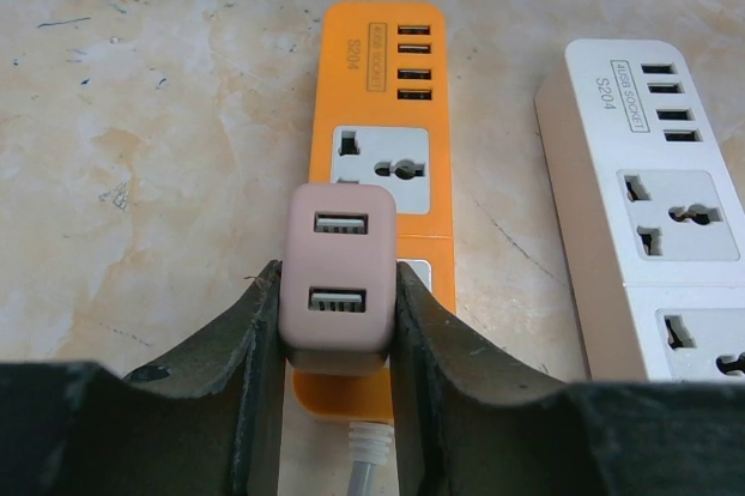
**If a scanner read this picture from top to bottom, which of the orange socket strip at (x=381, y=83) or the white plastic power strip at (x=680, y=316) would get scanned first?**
The orange socket strip

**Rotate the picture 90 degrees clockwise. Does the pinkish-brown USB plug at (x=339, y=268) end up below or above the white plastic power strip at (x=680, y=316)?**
Above

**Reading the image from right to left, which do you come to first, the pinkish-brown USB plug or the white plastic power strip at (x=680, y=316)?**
The white plastic power strip

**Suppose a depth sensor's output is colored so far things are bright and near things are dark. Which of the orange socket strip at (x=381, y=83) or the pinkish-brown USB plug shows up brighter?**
The orange socket strip

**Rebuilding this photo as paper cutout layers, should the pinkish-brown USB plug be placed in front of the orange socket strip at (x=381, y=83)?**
Yes

